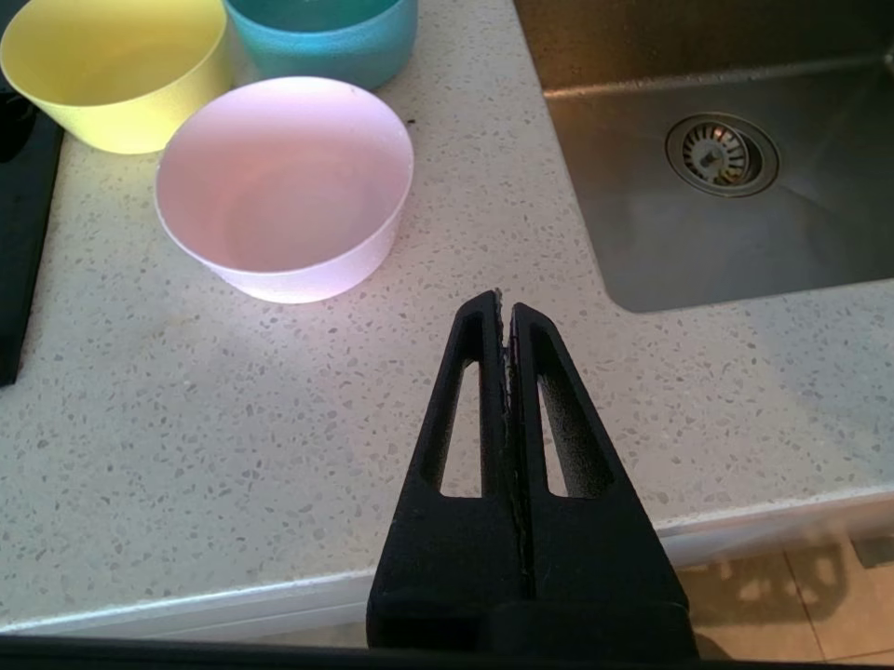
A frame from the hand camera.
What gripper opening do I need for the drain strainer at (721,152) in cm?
approx. 12cm
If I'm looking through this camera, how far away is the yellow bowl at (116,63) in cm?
approx. 36cm
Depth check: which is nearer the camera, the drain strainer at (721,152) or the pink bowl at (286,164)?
the pink bowl
